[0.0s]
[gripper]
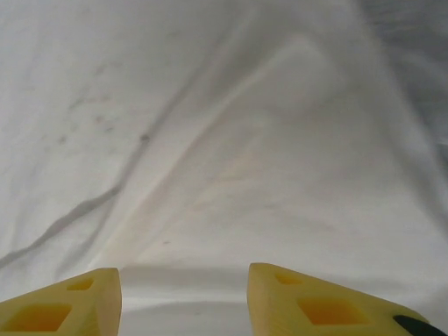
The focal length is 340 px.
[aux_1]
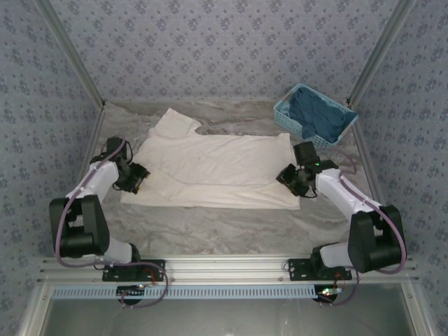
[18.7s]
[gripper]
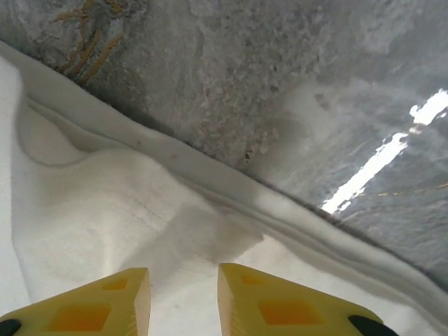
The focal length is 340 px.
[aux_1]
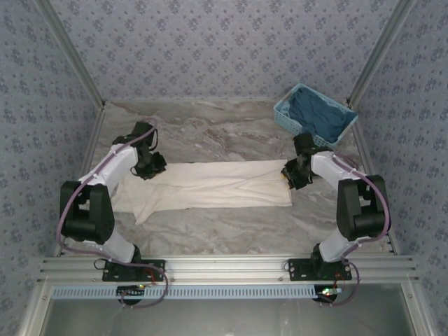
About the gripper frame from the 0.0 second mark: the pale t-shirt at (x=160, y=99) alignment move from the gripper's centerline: Left 0.9 centimetres, then up 2.9 centimetres
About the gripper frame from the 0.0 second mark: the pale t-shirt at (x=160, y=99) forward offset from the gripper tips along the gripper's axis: 7.4 centimetres
